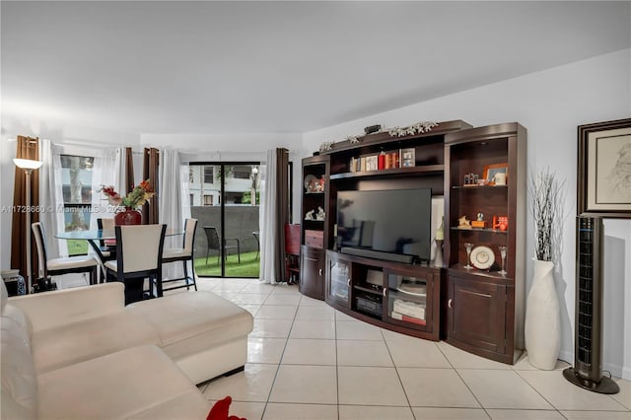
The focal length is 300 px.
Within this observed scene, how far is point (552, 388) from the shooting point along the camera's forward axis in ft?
7.23

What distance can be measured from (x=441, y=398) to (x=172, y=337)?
1856mm

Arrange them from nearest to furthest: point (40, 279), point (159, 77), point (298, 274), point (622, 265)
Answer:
point (622, 265) → point (159, 77) → point (40, 279) → point (298, 274)

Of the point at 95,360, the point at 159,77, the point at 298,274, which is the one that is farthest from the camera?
the point at 298,274

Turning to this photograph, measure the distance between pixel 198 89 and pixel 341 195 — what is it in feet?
6.74

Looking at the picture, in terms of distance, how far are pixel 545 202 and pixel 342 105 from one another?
7.61ft

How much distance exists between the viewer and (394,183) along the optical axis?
3656 mm

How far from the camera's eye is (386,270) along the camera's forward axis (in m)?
3.26

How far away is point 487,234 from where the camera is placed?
2.95m

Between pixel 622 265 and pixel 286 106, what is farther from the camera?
pixel 286 106

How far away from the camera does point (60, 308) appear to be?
6.44 feet

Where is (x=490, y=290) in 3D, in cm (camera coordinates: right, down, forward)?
(150, 69, 259)

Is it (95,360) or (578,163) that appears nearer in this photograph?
(95,360)

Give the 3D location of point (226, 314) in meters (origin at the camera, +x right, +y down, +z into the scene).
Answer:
(-0.68, 0.79, 2.29)

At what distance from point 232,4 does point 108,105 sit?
2.82 m

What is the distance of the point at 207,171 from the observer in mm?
5344

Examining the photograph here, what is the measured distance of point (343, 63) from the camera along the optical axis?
8.48 feet

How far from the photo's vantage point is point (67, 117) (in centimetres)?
430

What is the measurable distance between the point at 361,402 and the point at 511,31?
8.99 feet

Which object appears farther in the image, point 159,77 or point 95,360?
point 159,77

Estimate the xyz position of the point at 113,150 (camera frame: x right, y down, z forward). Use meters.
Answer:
(-3.40, -1.00, 5.07)

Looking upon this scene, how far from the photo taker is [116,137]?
5125 mm

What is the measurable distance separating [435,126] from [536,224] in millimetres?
1270
